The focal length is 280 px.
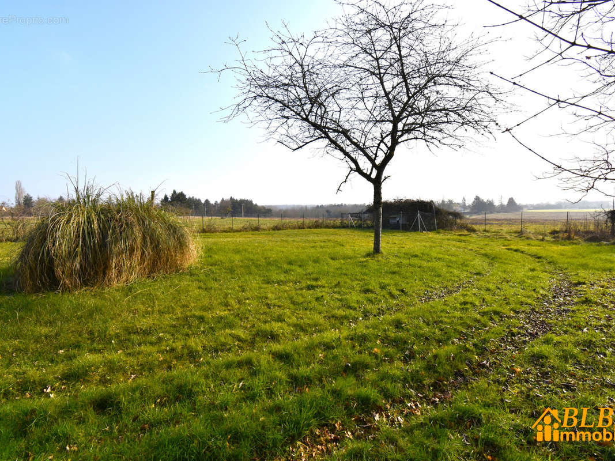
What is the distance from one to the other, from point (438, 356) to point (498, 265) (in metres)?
8.14

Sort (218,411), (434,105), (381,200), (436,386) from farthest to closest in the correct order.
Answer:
(381,200)
(434,105)
(436,386)
(218,411)

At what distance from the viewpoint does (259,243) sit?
1322 cm

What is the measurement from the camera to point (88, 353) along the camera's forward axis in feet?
13.6

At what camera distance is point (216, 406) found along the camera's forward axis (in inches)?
121

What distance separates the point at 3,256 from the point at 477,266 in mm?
16281

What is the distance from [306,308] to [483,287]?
500cm

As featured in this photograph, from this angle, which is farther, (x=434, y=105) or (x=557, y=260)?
(x=557, y=260)

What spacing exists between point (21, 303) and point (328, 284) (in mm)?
6213

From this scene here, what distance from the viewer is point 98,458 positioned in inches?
95.3

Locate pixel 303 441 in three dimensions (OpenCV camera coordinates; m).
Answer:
(-0.04, 2.02, 2.70)

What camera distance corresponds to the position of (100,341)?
4.48m

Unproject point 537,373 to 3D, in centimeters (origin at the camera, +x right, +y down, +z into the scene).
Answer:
(312, 194, 377)

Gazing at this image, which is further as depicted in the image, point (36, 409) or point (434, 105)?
point (434, 105)

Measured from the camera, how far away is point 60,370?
146 inches

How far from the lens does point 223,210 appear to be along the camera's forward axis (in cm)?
4925

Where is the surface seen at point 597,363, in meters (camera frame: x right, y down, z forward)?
(4.16, 1.92, 3.97)

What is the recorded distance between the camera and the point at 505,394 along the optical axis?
3.31 metres

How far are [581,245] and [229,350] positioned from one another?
2203 cm

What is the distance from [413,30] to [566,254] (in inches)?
476

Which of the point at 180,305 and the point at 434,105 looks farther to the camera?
the point at 434,105

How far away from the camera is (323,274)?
823 centimetres

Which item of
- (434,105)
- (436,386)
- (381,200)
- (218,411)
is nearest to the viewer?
(218,411)
